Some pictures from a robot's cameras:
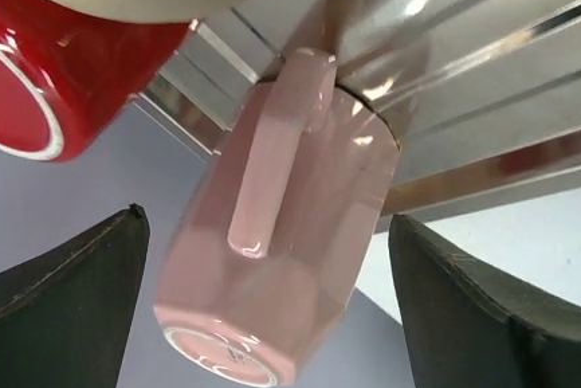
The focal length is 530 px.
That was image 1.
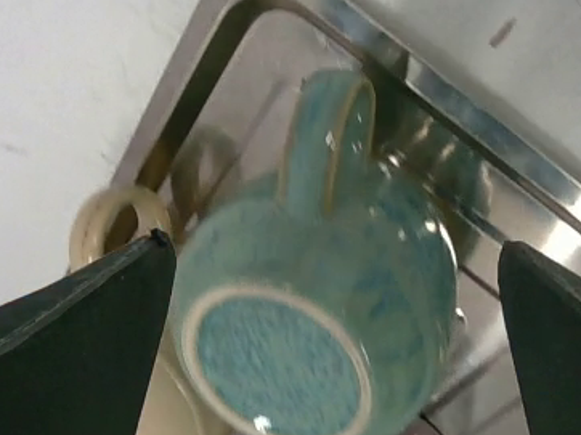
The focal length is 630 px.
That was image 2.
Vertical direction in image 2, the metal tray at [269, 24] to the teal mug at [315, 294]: down.
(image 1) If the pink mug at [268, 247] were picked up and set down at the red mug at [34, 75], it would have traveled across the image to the left.
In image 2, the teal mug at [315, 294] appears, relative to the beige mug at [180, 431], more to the right.
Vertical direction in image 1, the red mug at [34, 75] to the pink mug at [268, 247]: down.
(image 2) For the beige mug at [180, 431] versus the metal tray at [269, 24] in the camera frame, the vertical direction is down.
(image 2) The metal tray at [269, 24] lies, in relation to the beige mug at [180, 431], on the right side of it in the image.
